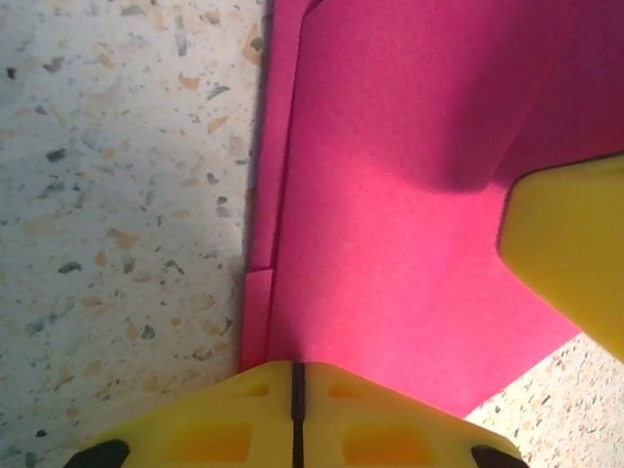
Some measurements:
What is the separation between the fingertips and the partly pink paper sheet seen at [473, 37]?
~0.071 m
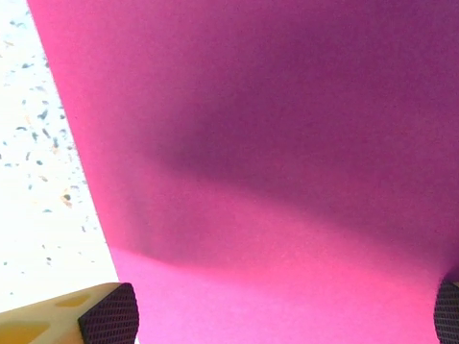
What is the separation between the fingertips and the pink paper sheet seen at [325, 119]?
~0.046 m
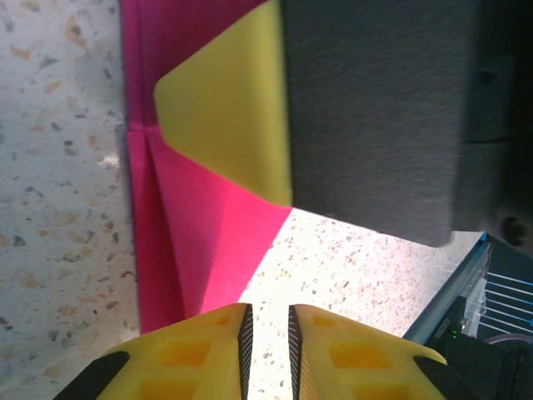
What is the separation between the fingertips and the partly pink paper sheet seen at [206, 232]?
~0.034 m
